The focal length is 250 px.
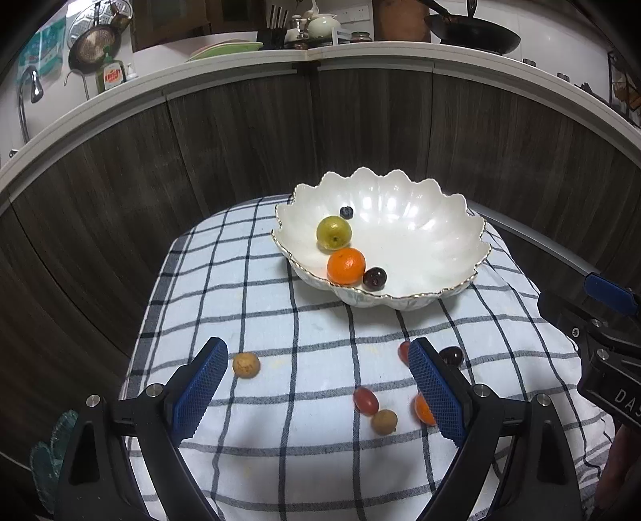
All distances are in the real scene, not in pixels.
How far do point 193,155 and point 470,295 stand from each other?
1.972ft

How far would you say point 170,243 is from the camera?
521 millimetres

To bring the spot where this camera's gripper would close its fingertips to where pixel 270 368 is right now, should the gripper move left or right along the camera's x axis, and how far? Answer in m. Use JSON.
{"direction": "left", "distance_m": 0.048}

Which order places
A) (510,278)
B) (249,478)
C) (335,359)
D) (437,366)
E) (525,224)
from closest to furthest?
(437,366), (249,478), (335,359), (510,278), (525,224)

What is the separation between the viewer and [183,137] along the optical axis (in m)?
0.428

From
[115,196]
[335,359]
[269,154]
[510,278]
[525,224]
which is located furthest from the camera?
[269,154]

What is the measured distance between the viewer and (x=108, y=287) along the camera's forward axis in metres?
0.417

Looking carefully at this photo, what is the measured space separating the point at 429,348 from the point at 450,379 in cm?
2.2

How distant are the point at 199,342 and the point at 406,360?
0.755 feet

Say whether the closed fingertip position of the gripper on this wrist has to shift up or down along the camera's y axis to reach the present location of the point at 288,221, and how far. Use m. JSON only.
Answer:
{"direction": "up", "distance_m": 0.106}

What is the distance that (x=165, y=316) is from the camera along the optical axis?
0.941 feet

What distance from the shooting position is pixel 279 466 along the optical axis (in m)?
0.162

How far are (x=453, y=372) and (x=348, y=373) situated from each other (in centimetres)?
16.1

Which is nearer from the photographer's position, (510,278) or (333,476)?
(333,476)

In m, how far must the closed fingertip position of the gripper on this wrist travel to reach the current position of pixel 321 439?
0.122

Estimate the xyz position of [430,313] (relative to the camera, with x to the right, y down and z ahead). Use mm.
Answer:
(133, 48, 267)

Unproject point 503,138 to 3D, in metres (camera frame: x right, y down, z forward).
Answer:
(0.415, -0.300, 0.369)

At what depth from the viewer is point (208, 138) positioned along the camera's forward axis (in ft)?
1.564

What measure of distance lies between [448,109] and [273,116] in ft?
1.512

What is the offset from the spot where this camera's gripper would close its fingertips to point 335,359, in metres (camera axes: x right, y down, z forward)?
(0.018, 0.053, 0.109)

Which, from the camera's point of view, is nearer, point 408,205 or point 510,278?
point 510,278

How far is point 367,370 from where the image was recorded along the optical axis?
0.745ft

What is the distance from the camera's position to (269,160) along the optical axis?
650 millimetres

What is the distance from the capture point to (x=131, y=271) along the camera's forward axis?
1.504ft

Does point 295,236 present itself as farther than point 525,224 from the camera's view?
No

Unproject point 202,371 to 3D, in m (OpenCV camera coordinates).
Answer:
(-0.044, 0.038, 0.081)

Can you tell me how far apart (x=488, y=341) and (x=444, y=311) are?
6.8cm
